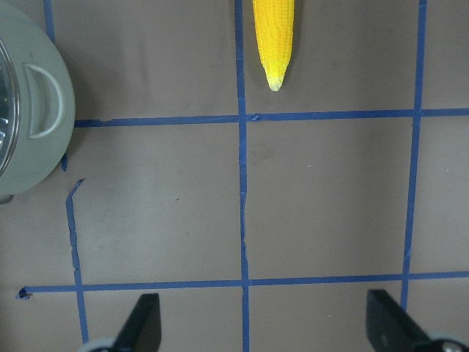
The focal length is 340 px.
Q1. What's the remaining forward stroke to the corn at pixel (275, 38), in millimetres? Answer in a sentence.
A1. Only counting the approach direction, the corn at pixel (275, 38) is forward of the fingertip plane by 259mm.

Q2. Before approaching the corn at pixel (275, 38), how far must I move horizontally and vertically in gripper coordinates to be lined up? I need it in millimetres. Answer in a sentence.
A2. To line the gripper up with the corn at pixel (275, 38) in its own frame, it should move 31mm right and 194mm up.

